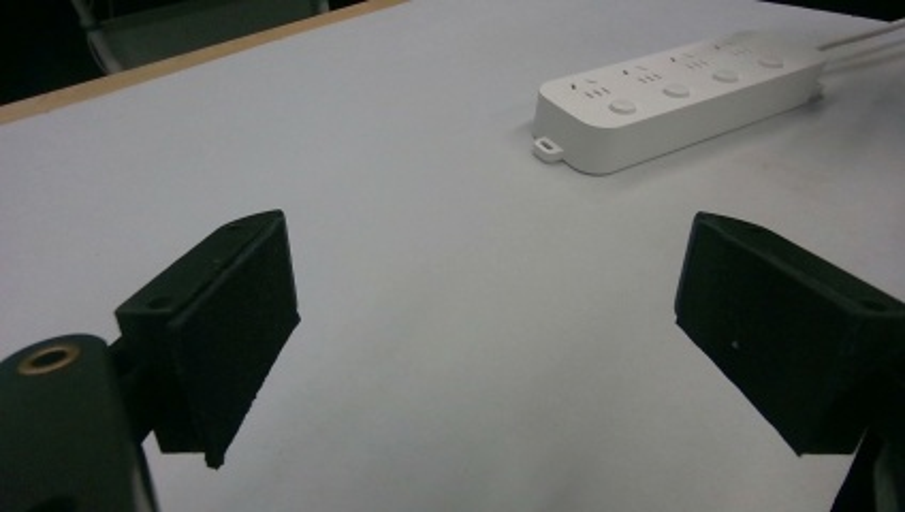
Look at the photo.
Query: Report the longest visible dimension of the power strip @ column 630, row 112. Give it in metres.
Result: close to 0.197 metres
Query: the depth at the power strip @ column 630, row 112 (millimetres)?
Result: Its depth is about 265 millimetres.
